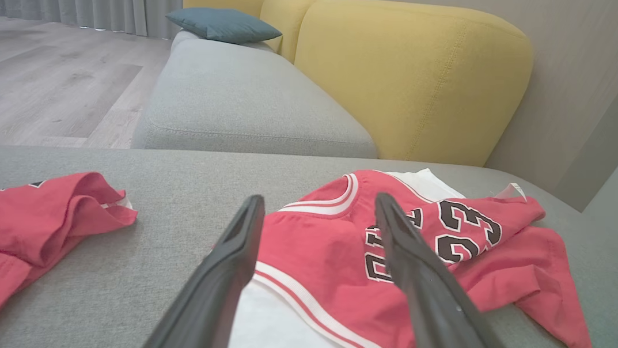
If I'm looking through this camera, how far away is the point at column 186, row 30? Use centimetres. 167.6
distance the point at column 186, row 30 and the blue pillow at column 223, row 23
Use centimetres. 32.5
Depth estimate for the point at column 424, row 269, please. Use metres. 0.071
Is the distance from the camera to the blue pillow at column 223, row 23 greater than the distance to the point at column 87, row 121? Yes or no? yes
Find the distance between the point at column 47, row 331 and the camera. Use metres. 0.169
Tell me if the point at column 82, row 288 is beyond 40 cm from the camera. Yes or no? no
